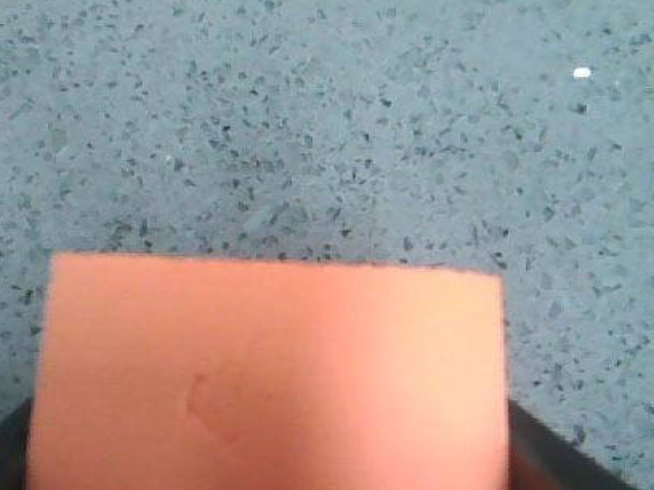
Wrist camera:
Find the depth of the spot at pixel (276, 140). Looks like 17.9 cm.
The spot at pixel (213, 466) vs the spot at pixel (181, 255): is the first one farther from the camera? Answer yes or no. No
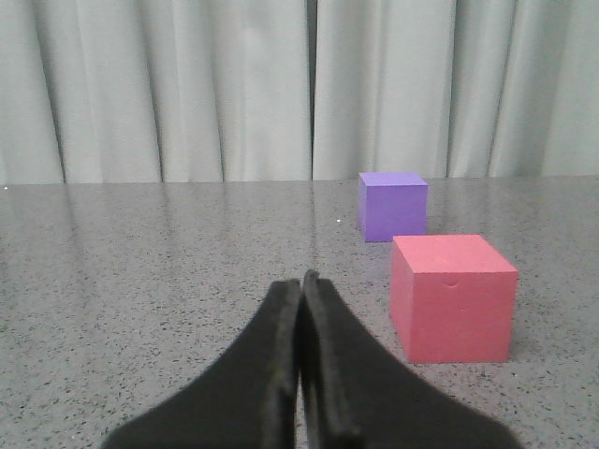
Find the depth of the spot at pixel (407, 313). Looks like 28.2 cm.
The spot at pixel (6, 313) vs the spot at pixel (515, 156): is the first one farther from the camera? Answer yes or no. No
